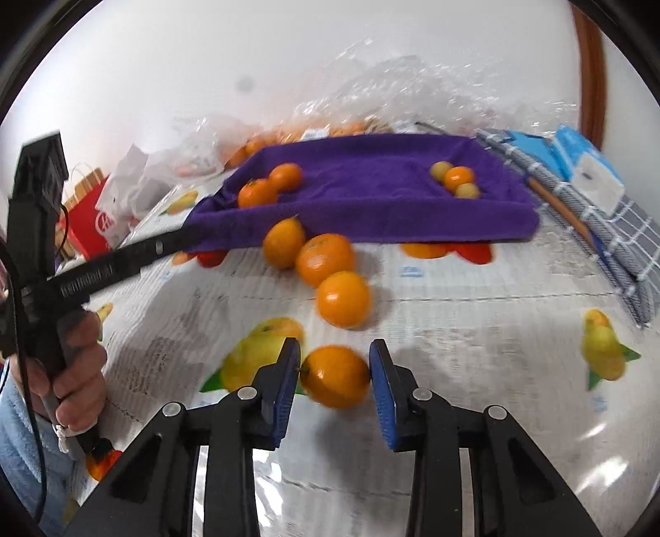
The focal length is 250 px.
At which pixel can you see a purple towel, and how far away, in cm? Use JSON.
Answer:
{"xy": [371, 178], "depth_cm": 28.7}

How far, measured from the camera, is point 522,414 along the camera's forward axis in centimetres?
9.5

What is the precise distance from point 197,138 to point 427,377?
0.438m

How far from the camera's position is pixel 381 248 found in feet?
0.673

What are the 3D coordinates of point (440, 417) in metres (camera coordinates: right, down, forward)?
(0.031, 0.040, 0.063)

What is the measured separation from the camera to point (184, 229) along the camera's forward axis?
0.153 metres

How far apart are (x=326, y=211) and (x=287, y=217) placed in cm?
3.4

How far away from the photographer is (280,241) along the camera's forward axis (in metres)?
0.189

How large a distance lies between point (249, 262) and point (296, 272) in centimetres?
5.2

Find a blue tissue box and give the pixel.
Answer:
(586,174)

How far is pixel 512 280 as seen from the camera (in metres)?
0.160

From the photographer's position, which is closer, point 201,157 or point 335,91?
point 201,157

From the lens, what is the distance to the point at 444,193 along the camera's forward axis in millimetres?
227

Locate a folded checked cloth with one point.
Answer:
(619, 248)

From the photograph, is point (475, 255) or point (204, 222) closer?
point (475, 255)

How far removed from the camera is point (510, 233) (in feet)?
0.582

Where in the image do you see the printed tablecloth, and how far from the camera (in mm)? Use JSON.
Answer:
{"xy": [454, 310], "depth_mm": 154}

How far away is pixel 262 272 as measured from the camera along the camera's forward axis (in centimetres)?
20.8

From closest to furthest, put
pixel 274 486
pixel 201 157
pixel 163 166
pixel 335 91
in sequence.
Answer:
pixel 274 486 < pixel 163 166 < pixel 201 157 < pixel 335 91

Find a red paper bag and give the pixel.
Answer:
(89, 215)

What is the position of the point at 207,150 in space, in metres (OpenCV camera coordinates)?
(-0.212, -0.217, 0.344)

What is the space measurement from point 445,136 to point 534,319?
287 millimetres
